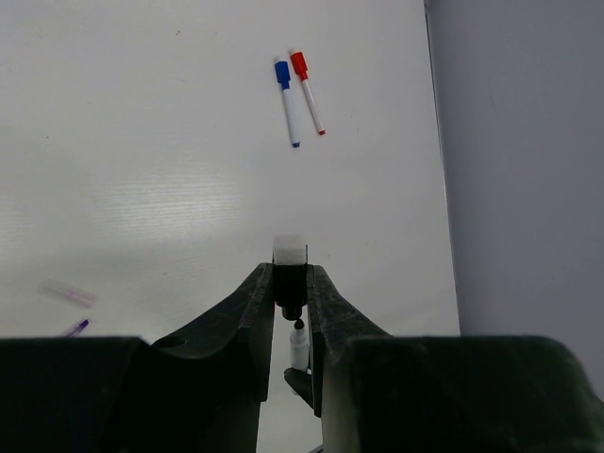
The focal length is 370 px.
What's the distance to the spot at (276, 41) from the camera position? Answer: Roughly 17.9 inches from the viewpoint.
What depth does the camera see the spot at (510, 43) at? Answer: It's about 23.7 inches away.
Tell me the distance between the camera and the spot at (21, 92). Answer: Around 11.9 inches.
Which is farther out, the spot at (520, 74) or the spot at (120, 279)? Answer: The spot at (520, 74) is more distant.
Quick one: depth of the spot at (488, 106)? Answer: That's 25.1 inches.
